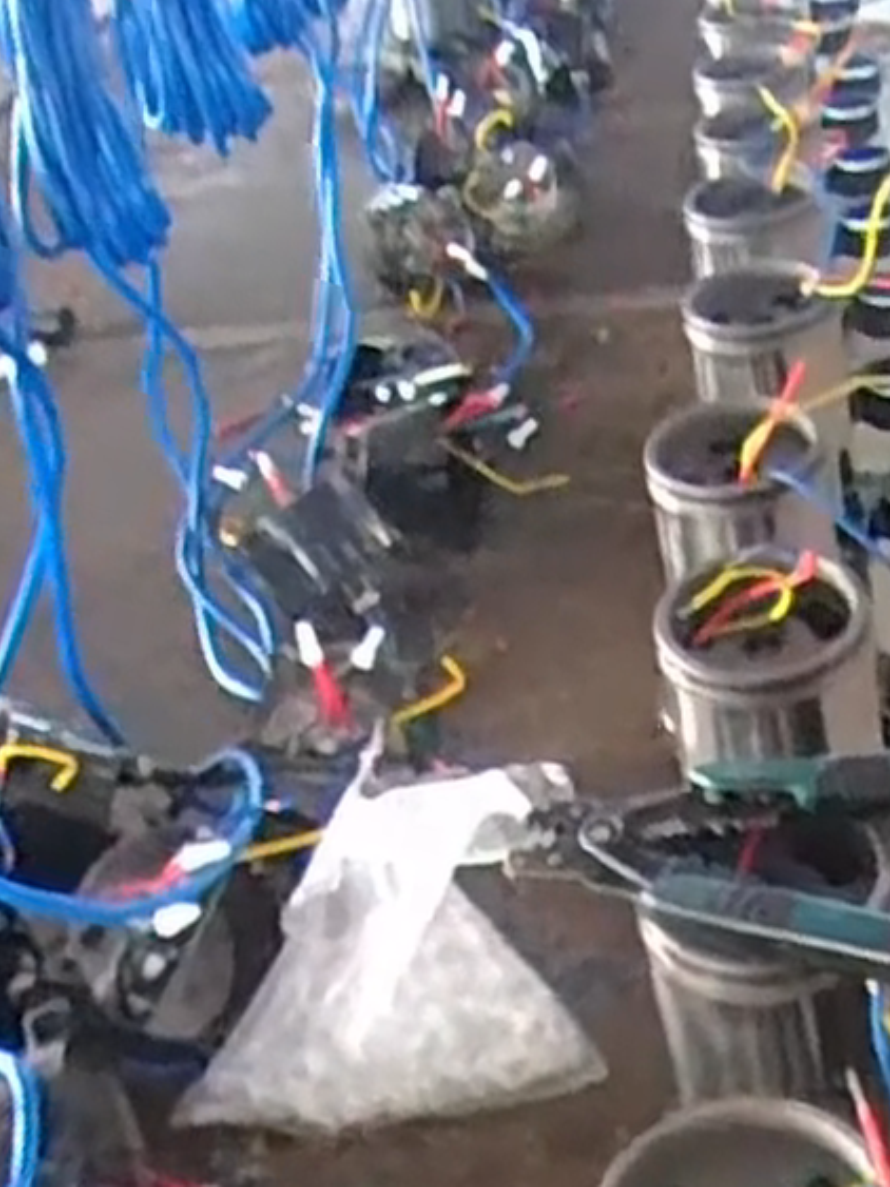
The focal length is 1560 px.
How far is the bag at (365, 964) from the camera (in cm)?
67.9
